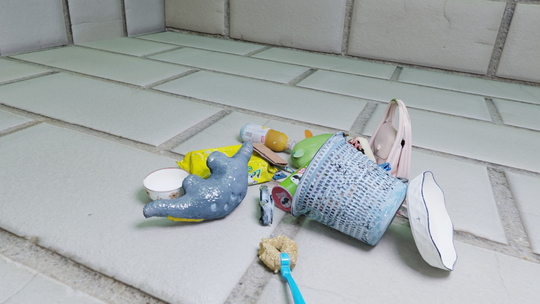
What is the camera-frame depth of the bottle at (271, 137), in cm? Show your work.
Opposite edges: (240, 129), (294, 146)
Physical size across the view ≈ 18.6 cm
Size in pixels = √((294 - 240)² + (146 - 129)²) = 57 px
Focal length ≈ 390 px
Distance from the camera = focal length × physical size / size in pixels = 390 × 18.6 / 57 = 127.3 cm
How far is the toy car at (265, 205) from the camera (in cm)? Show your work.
Opposite edges: (266, 185), (266, 225)
Physical size across the view ≈ 9.5 cm
Size in pixels = 225 - 185 = 40 px
Distance from the camera = focal length × physical size / size in pixels = 390 × 9.5 / 40 = 92.6 cm
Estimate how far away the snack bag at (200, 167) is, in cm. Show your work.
Opposite edges: (184, 156), (277, 170)
Physical size across the view ≈ 26.3 cm
Size in pixels = √((277 - 184)² + (170 - 156)²) = 94 px
Distance from the camera = focal length × physical size / size in pixels = 390 × 26.3 / 94 = 109.1 cm
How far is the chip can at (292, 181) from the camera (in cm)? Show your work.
Opposite edges: (311, 160), (289, 212)
Physical size across the view ≈ 14.7 cm
Size in pixels = √((311 - 289)² + (212 - 160)²) = 56 px
Distance from the camera = focal length × physical size / size in pixels = 390 × 14.7 / 56 = 102.4 cm
